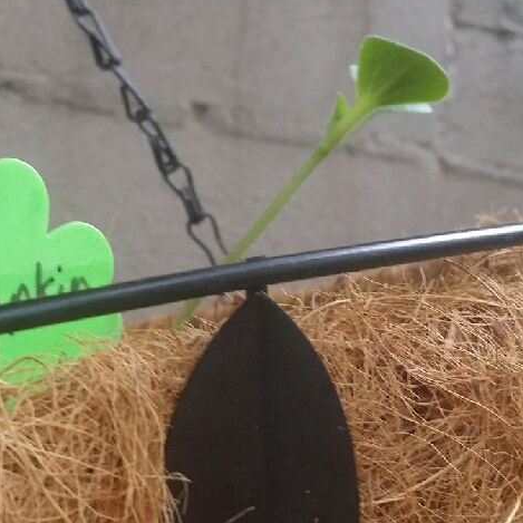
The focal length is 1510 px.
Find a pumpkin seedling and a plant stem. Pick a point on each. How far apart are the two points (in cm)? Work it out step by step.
Pumpkin seedling: at (373, 96), depth ≈ 39.6 cm
Plant stem: at (282, 199), depth ≈ 41.9 cm
Difference in the image plane ≈ 3.4 cm
Depth difference = 41.9 - 39.6 = 2.3 cm
Straight-line distance = sqrt(difference in the image plane^2 + depth difference^2) = sqrt(3.4^2 + 2.3^2) = 4.1 cm
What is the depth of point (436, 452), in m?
0.358
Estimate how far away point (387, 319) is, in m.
0.363
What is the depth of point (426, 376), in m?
0.355
